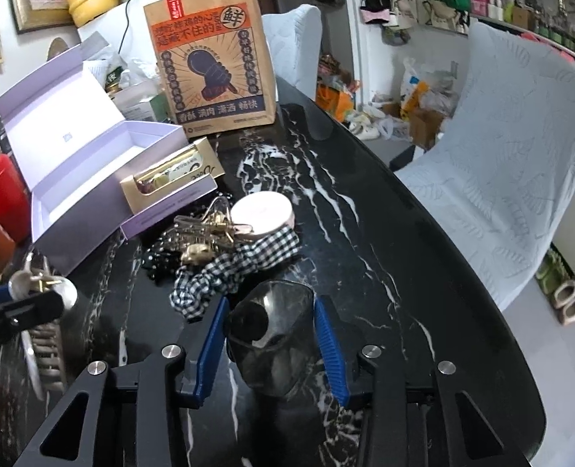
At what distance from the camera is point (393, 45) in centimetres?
152.5

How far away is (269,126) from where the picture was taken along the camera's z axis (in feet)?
1.188

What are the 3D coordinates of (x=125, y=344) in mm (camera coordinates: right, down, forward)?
(-121, 85, 154)

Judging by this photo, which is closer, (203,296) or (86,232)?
(203,296)

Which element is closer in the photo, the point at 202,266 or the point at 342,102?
the point at 202,266

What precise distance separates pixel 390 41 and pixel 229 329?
2.215 m

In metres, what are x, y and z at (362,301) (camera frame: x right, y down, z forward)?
(0.049, 0.045, 0.161)

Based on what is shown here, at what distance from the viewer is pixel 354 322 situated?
0.499 ft

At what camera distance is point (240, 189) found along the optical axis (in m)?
0.261

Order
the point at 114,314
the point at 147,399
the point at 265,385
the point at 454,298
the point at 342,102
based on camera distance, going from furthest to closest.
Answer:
1. the point at 342,102
2. the point at 114,314
3. the point at 454,298
4. the point at 265,385
5. the point at 147,399

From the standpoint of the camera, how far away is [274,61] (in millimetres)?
703

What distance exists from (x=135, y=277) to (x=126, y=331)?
5.3cm

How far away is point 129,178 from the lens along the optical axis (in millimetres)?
214

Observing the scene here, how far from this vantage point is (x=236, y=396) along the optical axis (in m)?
0.128

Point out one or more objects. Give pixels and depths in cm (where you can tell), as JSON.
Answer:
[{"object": "covered chair", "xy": [509, 181]}, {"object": "glossy black heart-lid case", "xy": [273, 337], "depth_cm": 9.2}, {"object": "marble table", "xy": [382, 240], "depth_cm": 19.3}, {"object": "pink round compact", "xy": [262, 215], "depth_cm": 19.7}]

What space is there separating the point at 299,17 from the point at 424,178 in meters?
0.522

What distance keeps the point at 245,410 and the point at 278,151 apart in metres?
0.272

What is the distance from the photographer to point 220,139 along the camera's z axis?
1.177ft
